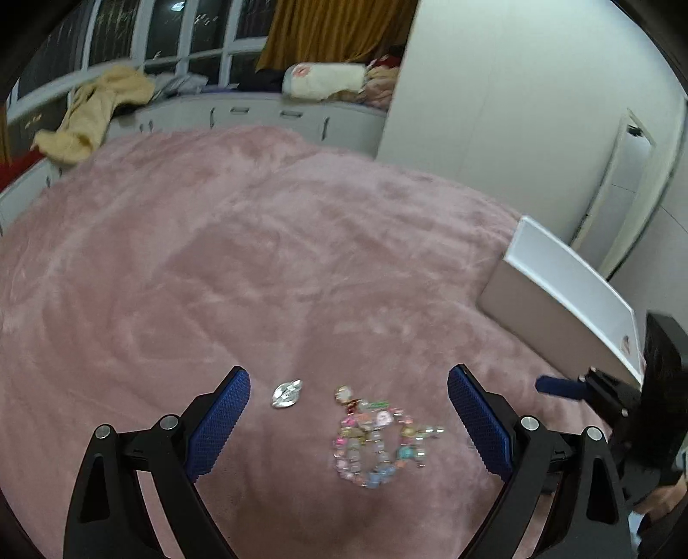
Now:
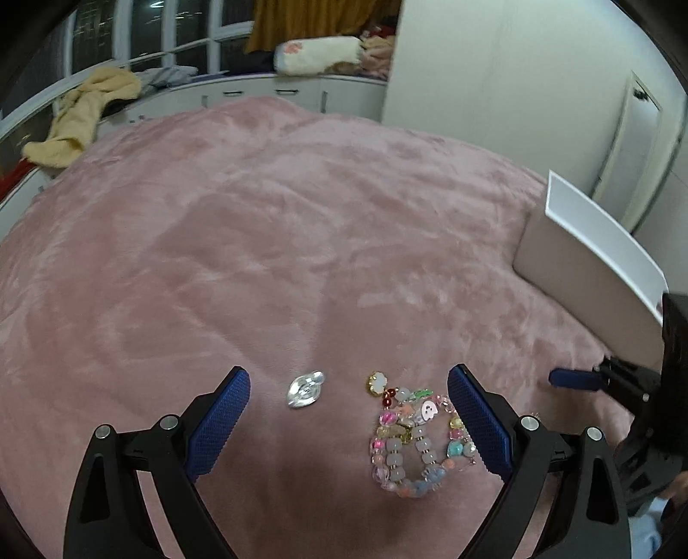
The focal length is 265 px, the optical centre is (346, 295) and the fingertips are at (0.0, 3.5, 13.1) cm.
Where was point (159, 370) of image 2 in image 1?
[171, 370]
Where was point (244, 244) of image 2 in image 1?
[243, 273]
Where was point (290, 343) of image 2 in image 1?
[277, 357]
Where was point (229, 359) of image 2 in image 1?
[228, 365]
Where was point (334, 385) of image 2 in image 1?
[308, 393]
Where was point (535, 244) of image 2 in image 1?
[499, 285]
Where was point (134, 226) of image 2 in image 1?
[149, 245]
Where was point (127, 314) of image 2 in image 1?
[143, 321]
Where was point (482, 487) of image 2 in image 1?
[427, 486]
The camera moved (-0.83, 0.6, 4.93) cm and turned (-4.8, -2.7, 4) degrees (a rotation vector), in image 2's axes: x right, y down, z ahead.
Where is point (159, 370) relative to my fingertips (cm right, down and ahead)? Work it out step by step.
Match in image 1: (171, 370)
Lens distortion: large, but it has little effect on this depth
With the camera's turn undone = (171, 370) rotated by (4.8, 2.7, -4) degrees = (196, 356)
Disparity in x = 196 − 159 = 37 px
Pixels from centre = 196 − 346 = -150 px
Depth = (focal length × move right − pixels from centre × move ahead) / disparity = (265 × (-0.83) − (-150) × 4.93) / 37 = (-219.95 − (-739.5)) / 37 = 519.55 / 37 = 14.0 cm
Right of the camera ≈ -12.5 cm
Down from the camera ≈ 5.1 cm
From the fingertips = (right, down, depth) − fingertips = (-12.5, 5.1, 14.0) − (0.0, 3.5, 13.1) = (-12.5, 1.6, 0.9) cm
Is that point where the fingertips would close? no
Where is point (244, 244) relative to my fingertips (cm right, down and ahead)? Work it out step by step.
Match in image 1: (243, 273)
Lens distortion: too large to triangulate
Depth ≈ 21.3 cm
Right of the camera ≈ -8.8 cm
Down from the camera ≈ -4.4 cm
From the fingertips = (right, down, depth) − fingertips = (-8.8, -4.4, 21.3) − (0.0, 3.5, 13.1) = (-8.8, -7.9, 8.2) cm
Is that point where the fingertips would close? no
